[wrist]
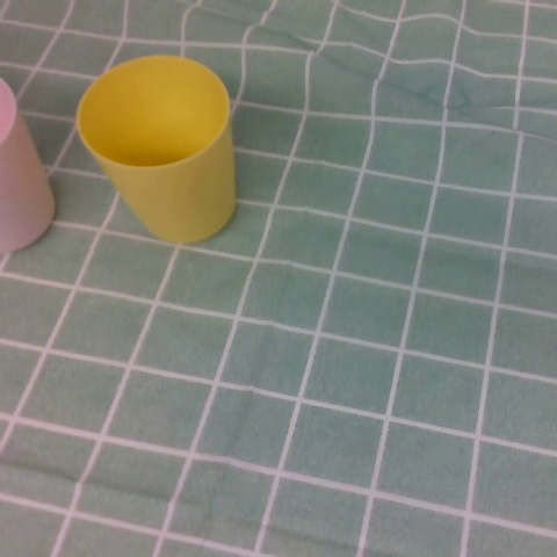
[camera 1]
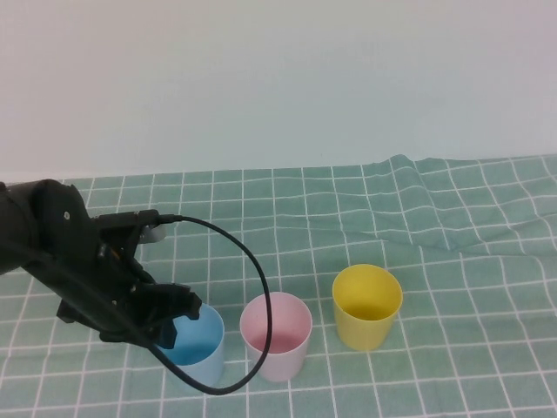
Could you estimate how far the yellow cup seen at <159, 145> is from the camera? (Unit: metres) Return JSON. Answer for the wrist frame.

{"result_m": 0.419}

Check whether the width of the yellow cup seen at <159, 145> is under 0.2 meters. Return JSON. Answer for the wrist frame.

{"result": true}

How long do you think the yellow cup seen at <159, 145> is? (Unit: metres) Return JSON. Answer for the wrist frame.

{"result_m": 0.104}

